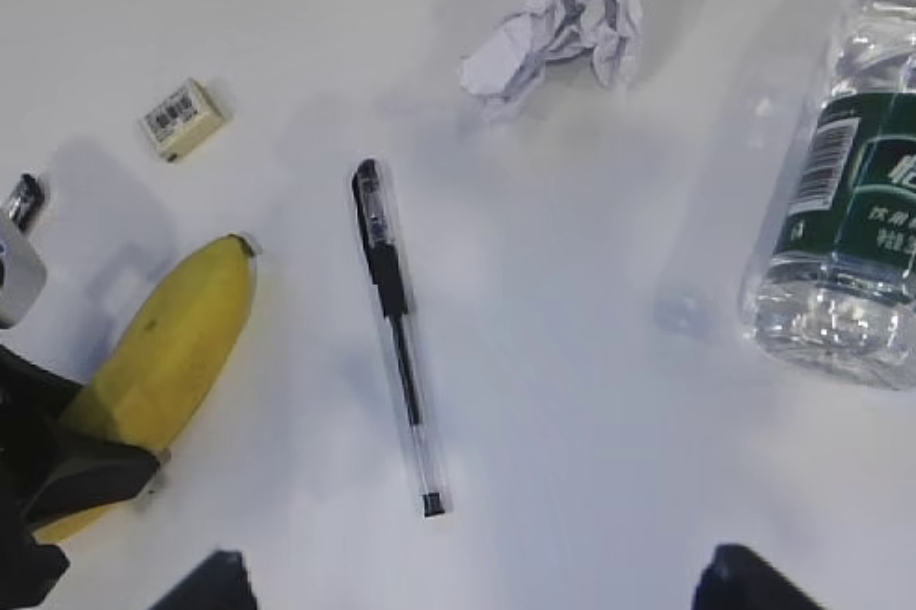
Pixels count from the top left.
Q: To approach the barcode, should a gripper at the image's centre head left or right in the picture?
A: left
Q: On which side should I place a label so it stays clear of the barcode, right or left?
A: right
